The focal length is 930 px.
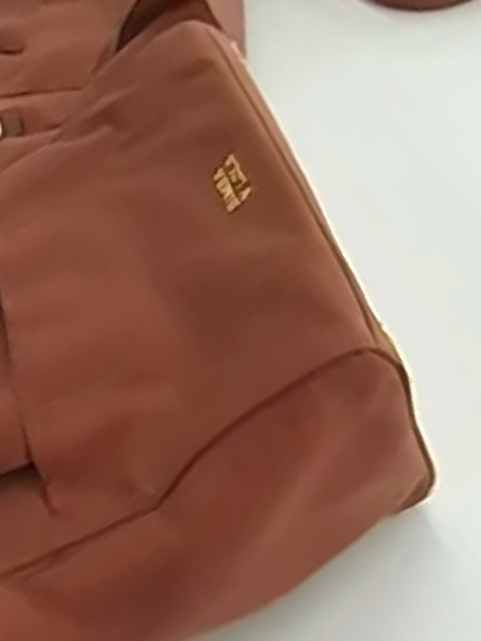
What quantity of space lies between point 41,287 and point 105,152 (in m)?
0.074

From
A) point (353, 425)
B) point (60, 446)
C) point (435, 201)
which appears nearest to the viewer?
point (353, 425)

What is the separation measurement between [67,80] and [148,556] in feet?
1.155

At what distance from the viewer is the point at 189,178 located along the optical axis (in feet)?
1.297

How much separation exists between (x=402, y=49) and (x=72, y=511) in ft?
1.286

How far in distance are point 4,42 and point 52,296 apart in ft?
0.876

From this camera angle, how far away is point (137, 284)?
378 millimetres

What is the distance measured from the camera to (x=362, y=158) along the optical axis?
0.547 metres

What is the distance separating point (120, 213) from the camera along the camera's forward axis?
409mm

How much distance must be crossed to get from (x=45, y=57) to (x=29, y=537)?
0.351 meters

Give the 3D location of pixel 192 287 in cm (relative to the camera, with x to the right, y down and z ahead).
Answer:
(-1.9, -1.3, 36.2)

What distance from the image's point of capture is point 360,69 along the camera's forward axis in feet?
1.913

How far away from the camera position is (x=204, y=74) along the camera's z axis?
0.418 meters

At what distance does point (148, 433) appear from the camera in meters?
0.337

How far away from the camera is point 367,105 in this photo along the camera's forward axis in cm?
56.5

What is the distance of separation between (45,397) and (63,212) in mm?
98

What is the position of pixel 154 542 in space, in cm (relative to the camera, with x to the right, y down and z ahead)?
(-2.9, 7.3, 31.5)

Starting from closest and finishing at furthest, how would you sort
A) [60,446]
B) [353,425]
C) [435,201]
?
[353,425]
[60,446]
[435,201]

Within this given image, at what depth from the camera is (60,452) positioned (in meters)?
0.351

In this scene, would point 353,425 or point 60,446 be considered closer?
point 353,425

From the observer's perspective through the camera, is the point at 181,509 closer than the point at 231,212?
Yes

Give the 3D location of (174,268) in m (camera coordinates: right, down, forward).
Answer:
(-0.026, -0.021, 0.373)

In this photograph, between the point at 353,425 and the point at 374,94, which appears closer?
the point at 353,425
